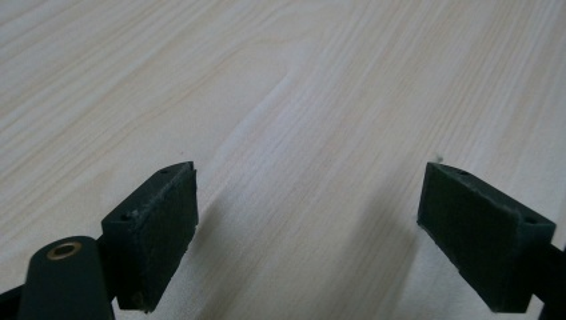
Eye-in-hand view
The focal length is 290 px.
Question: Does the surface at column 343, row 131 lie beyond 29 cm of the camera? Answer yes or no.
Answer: no

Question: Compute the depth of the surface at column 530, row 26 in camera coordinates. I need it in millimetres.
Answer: Approximately 152 mm.

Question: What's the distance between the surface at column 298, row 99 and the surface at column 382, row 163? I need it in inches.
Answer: Looks like 1.8 in.

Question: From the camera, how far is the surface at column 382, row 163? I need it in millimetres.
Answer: Estimated at 120 mm.

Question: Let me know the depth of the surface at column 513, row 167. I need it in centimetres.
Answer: The camera is 11.9 cm from the surface at column 513, row 167.

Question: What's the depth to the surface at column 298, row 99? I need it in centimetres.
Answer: It's roughly 13.2 cm from the lens.

